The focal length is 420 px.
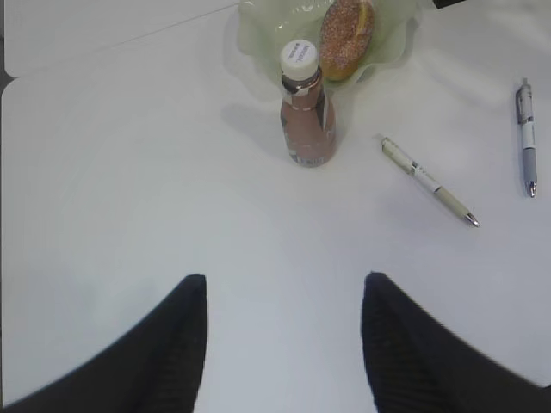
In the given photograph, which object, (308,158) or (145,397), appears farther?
(308,158)

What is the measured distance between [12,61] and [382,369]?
739 mm

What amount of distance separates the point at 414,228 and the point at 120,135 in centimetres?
38.9

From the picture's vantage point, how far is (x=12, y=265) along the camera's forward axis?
0.52 metres

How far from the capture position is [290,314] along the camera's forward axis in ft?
1.44

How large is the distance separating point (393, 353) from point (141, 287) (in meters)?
0.43

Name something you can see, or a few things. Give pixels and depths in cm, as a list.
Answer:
- coffee (306, 113): 40.8 cm

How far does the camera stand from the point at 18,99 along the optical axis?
24.42 inches

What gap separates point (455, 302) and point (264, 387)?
20.5 cm

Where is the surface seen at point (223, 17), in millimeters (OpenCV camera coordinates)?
(-76, -254, 617)

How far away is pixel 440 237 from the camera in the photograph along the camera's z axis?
1.461ft

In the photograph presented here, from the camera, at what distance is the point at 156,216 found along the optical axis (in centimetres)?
50.9

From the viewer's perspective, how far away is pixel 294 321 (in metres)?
0.44

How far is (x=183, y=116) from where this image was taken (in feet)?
1.84

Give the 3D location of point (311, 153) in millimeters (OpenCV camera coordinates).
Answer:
(39, -43, 466)

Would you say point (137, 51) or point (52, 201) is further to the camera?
point (137, 51)

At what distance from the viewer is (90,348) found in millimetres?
460

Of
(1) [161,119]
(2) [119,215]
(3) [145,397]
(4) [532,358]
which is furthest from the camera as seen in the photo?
(1) [161,119]
